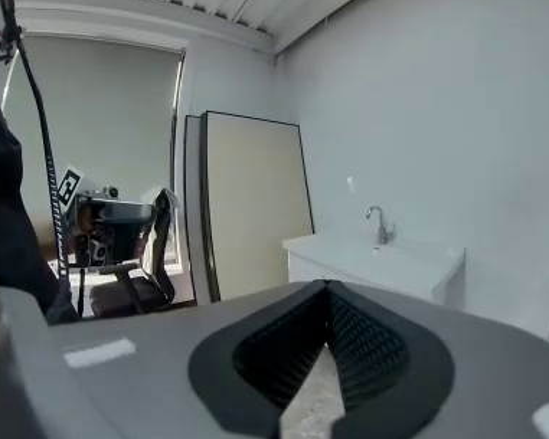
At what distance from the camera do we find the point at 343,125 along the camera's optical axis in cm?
151.5

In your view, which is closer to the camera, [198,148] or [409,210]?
[409,210]

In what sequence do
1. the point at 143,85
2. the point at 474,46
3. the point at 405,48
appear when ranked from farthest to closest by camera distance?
1. the point at 143,85
2. the point at 405,48
3. the point at 474,46

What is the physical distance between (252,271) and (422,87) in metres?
1.75

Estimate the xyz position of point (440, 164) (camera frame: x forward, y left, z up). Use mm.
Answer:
(937, -905, 275)

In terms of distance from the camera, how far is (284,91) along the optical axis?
2.17 meters

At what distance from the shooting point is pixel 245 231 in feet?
5.61

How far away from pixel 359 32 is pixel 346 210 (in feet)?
4.81

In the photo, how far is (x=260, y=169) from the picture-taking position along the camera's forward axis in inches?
70.66

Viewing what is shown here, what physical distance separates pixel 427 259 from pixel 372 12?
1.82 metres

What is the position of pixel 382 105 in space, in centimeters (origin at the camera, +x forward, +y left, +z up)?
(118.3, -70.2, 75.5)

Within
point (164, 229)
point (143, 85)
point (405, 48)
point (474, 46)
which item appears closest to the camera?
point (474, 46)

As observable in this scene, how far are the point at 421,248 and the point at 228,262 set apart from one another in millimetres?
1303

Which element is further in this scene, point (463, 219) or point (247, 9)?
point (247, 9)

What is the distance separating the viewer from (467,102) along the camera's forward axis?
719 mm

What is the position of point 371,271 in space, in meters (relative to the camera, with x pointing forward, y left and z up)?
(0.912, -0.418, -0.247)

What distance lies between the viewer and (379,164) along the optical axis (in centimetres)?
129.6

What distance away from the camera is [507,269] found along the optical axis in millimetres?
695

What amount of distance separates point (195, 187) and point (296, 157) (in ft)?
3.06

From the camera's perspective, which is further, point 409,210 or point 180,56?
point 180,56

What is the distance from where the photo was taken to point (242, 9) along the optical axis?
5.076 ft

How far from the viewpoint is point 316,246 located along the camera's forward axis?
4.580 ft

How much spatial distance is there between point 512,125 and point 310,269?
4.503ft
